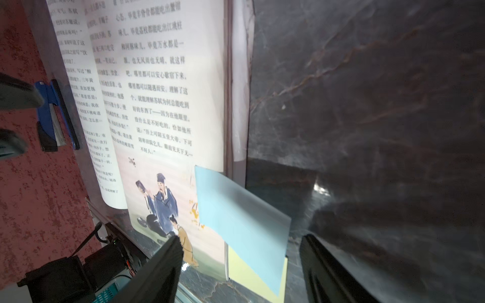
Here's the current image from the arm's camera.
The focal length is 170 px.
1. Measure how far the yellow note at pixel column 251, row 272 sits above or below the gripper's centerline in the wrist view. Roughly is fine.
About 7 centimeters down.
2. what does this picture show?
it shows a gripper's view of an open book and some small coloured papers on a dark, shiny surface.
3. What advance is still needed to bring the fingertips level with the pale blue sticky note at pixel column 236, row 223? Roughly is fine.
Estimated 3 centimeters.
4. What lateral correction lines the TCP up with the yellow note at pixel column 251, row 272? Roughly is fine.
1 centimeter right to line up with the yellow note at pixel column 251, row 272.
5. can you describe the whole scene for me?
an open book with chinese text and a colour illustration lies on a dark, marbled surface. a pale blue piece of paper sits over the edge of the book near the dark gripper fingers, with a pale yellowish one partly under it. there's a reddish area off to the left with some dark and blue items near it.
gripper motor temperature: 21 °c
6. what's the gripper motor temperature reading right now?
it's reading 21 °c.
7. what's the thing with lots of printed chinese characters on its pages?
that's an open book.
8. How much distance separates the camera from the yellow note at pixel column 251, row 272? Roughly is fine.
Close to 15 centimeters.
